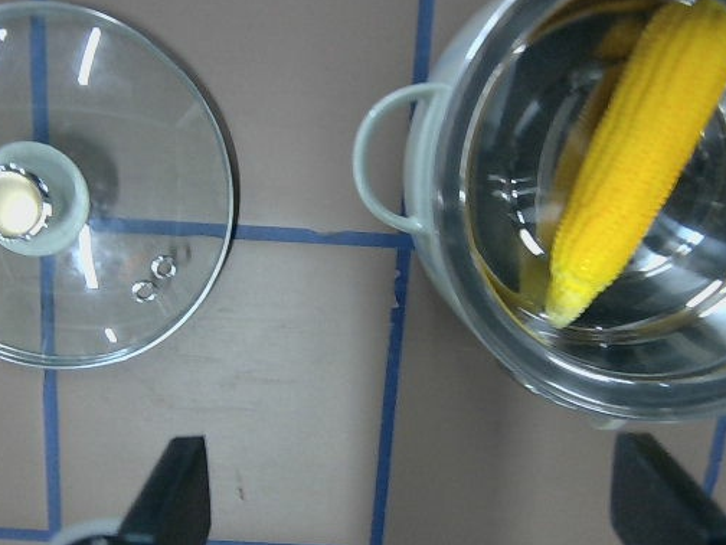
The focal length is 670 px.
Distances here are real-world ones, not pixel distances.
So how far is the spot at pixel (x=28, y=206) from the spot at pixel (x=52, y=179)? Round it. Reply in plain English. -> Around 0.03 m, point to point.
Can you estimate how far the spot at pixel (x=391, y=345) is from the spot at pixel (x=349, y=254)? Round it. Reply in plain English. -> About 0.07 m, straight-line.
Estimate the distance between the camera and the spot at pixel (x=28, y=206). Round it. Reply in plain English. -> Its depth is about 0.36 m.
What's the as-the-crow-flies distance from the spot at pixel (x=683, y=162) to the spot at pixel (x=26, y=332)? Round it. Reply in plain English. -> Best guess: 0.42 m.
